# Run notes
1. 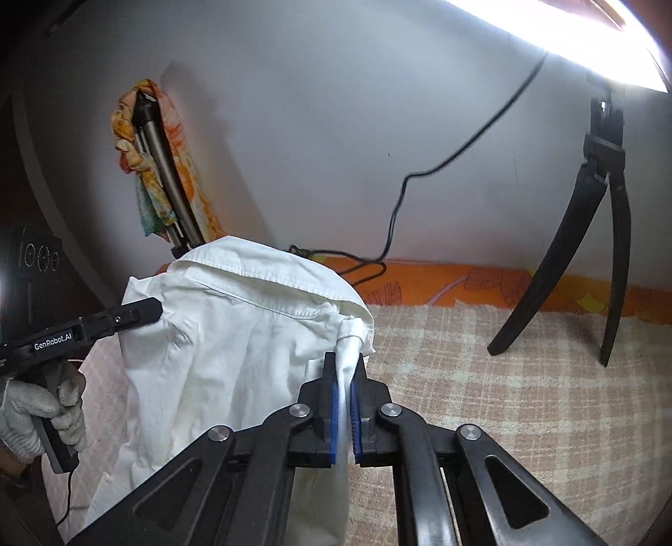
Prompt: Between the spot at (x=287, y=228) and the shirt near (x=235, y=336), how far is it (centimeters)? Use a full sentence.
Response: A string stretched from the shirt near (x=235, y=336) to the spot at (x=287, y=228) would measure 21.8cm.

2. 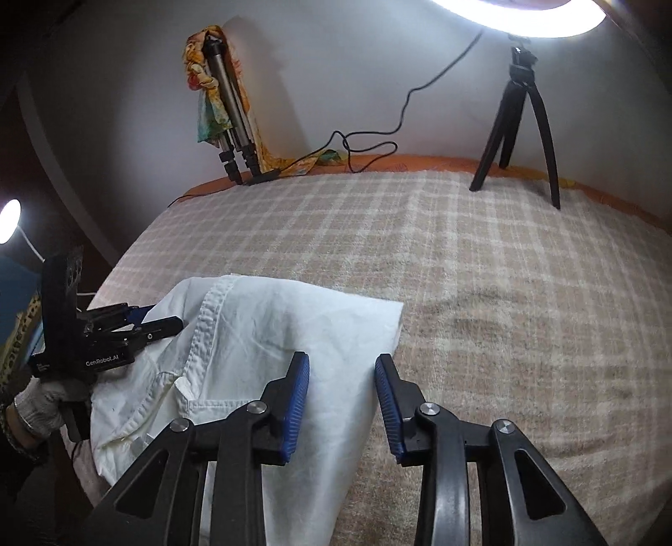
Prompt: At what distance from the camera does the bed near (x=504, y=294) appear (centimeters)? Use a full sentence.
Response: From where the picture was taken, the bed near (x=504, y=294) is about 18.7cm away.

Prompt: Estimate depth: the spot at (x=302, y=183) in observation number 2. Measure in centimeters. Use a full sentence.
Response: Along the camera's viewing axis, the spot at (x=302, y=183) in observation number 2 is 38.3cm out.

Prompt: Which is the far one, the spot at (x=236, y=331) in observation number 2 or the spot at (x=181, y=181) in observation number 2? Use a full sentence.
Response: Of the spot at (x=236, y=331) in observation number 2 and the spot at (x=181, y=181) in observation number 2, the one with the larger depth is the spot at (x=181, y=181) in observation number 2.

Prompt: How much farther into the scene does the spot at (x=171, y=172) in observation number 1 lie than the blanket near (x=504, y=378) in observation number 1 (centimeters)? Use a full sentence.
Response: Taking the blanket near (x=504, y=378) in observation number 1 as the reference, the spot at (x=171, y=172) in observation number 1 is farther away by 10.0cm.

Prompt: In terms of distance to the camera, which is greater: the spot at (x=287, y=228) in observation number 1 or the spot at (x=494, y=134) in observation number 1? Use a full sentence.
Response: Of the two, the spot at (x=287, y=228) in observation number 1 and the spot at (x=494, y=134) in observation number 1, the farther is the spot at (x=287, y=228) in observation number 1.

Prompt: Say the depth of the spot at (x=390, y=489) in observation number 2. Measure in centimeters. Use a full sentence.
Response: The spot at (x=390, y=489) in observation number 2 is at a depth of 12.3cm.

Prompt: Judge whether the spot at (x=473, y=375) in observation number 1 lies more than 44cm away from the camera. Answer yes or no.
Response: no

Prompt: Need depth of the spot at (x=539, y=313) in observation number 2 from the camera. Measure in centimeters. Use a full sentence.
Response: The spot at (x=539, y=313) in observation number 2 is at a depth of 16.7cm.

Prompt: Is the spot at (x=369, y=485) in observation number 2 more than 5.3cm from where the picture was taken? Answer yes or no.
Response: yes

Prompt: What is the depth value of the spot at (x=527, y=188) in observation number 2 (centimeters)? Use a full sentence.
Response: The spot at (x=527, y=188) in observation number 2 appears at a camera distance of 26.9cm.

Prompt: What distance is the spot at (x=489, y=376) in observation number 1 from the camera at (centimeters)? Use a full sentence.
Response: The camera is separated from the spot at (x=489, y=376) in observation number 1 by 17.6cm.

